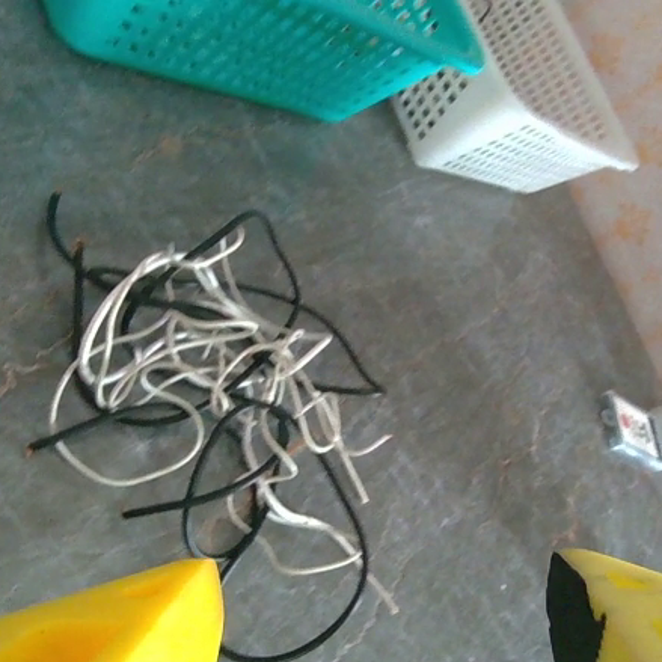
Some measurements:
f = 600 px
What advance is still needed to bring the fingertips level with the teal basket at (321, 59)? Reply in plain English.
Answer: For the fingertips to be even with the teal basket at (321, 59), the arm must advance 29.6 centimeters.
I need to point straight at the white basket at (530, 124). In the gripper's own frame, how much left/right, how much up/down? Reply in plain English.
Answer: The sideways and vertical offset from the gripper's axis to the white basket at (530, 124) is 9.5 centimeters to the right and 4.3 centimeters up.
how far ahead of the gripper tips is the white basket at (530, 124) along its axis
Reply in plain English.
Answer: Along where the gripper points, the separation between its tips and the white basket at (530, 124) is 36.6 centimeters.
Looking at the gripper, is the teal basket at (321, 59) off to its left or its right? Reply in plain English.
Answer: Horizontally, the teal basket at (321, 59) is offset from the gripper to the left.
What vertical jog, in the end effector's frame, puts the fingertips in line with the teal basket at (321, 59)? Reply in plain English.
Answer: The TCP, moving up or down in the tool frame to center on the teal basket at (321, 59), needs to go 8.1 centimeters up.
